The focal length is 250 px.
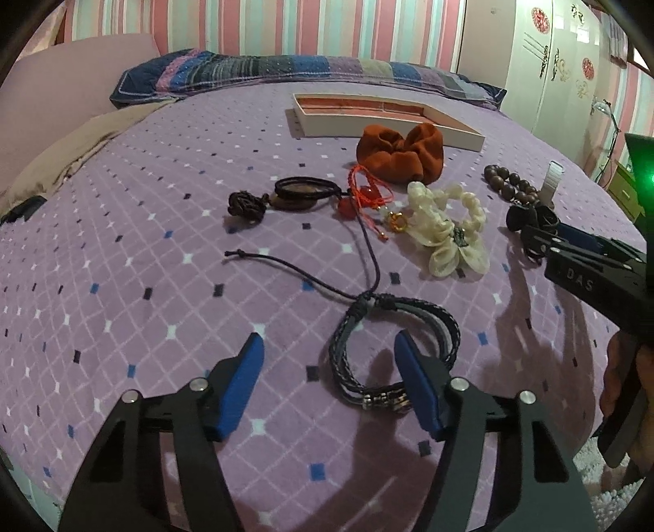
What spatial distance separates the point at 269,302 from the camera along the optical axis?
137mm

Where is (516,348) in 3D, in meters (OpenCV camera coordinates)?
(0.127, 0.054, 0.126)

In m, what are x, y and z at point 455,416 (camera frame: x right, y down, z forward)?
(0.040, 0.046, 0.060)

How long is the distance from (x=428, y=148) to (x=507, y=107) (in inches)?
66.30

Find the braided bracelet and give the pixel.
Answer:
(393, 352)

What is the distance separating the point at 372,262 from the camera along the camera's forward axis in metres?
0.16

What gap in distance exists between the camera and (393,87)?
0.96 meters

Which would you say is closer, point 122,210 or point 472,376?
point 472,376

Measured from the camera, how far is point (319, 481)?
0.274 ft

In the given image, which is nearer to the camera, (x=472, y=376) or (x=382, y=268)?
(x=472, y=376)

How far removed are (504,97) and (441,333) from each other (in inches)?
70.75

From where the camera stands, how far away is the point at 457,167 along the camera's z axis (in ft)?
0.95

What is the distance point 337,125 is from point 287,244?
0.801ft

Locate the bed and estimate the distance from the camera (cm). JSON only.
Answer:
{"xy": [123, 254], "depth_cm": 14.7}

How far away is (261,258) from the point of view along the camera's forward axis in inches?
6.10

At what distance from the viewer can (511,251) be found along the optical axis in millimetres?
182

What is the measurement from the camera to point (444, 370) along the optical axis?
0.271ft

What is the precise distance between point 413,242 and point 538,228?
11.8 cm

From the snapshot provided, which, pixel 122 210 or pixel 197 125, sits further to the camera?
pixel 197 125
